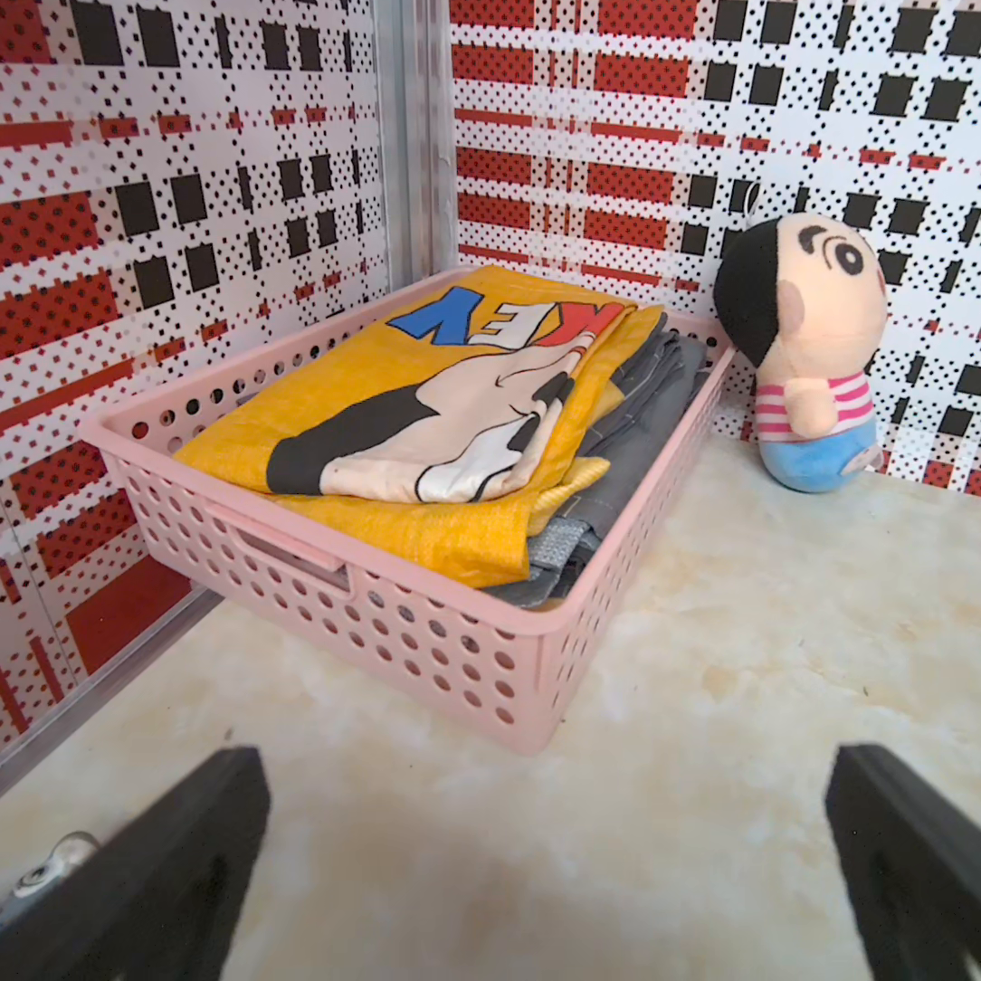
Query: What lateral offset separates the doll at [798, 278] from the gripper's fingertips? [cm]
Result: Right 15.1 centimeters
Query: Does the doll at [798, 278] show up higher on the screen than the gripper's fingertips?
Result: Yes
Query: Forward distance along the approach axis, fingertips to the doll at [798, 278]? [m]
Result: Roughly 0.292 meters
